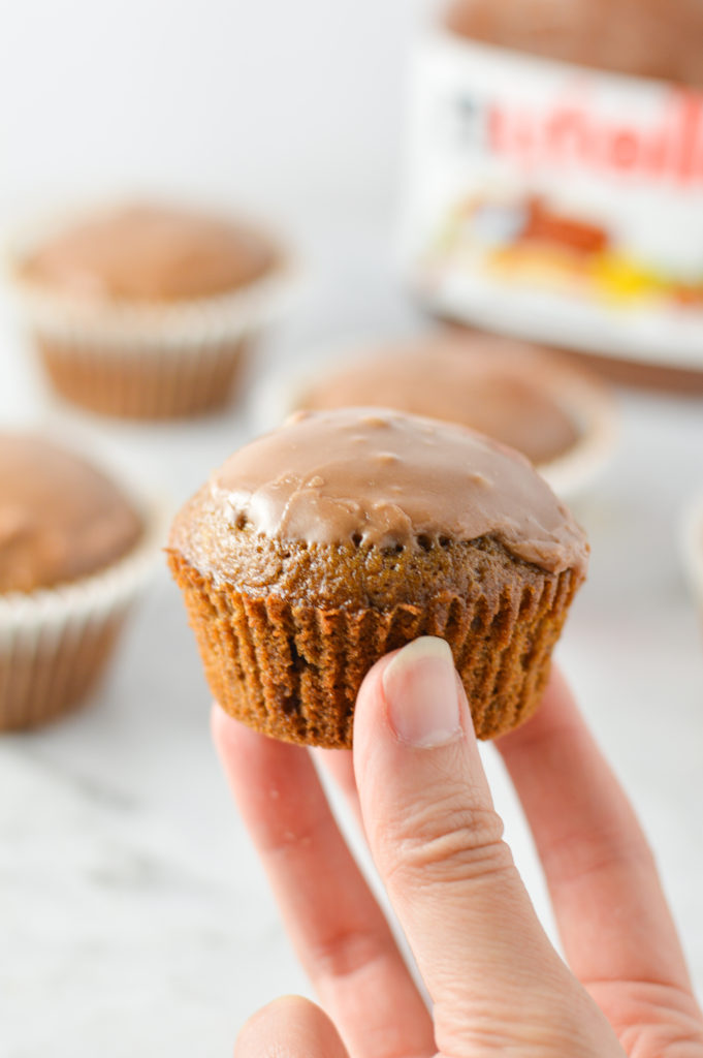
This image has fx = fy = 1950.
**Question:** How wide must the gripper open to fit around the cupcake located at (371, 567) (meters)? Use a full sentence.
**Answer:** The width across the cupcake located at (371, 567) works out to 0.068 m.

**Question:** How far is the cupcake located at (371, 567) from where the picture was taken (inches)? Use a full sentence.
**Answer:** The camera sees the cupcake located at (371, 567) at a depth of 12.4 in.

